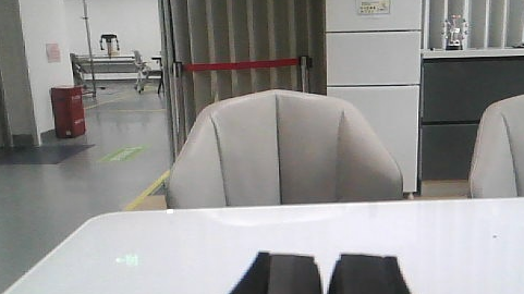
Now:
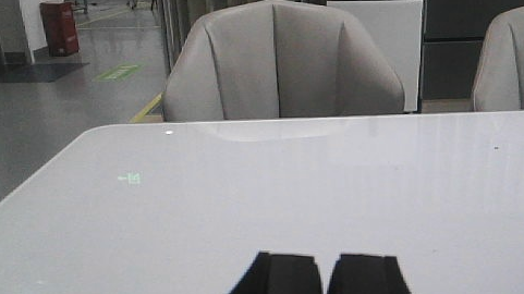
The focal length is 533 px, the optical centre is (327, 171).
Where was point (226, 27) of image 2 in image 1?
[230, 116]
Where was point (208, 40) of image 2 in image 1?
[213, 129]
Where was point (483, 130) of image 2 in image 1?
[481, 217]
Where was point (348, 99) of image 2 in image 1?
[347, 185]
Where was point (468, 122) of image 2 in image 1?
[466, 209]
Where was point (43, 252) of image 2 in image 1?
out of view
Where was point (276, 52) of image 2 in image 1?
[278, 140]
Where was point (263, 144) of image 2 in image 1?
[264, 232]
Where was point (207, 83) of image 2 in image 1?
[210, 169]
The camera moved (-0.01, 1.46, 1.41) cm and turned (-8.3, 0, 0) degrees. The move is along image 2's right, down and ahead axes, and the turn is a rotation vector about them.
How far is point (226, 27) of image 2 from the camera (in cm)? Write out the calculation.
Match in image 1: (230, 116)
Lens distortion: small
Without the rotation = (230, 116) rotated by (8.3, 0, 0) degrees = (227, 36)
Shift in y = 36 - 27 = 9 px, too small to triangulate
Depth by eye ≈ 110.5 cm
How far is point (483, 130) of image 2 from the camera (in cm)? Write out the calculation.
Match in image 1: (481, 217)
Lens distortion: small
Without the rotation = (481, 217) rotated by (8.3, 0, 0) degrees = (481, 140)
Shift in y = 140 - 130 = 10 px
Pixels from centre = 140 - 171 = -31 px
Depth = (focal length × move down - pixels from centre × move ahead) / shift = (533 × 1.46 - (-31) × 1.41) / 10 = (778.18 - (-43.71)) / 10 = 821.89 / 10 = 82.2 cm
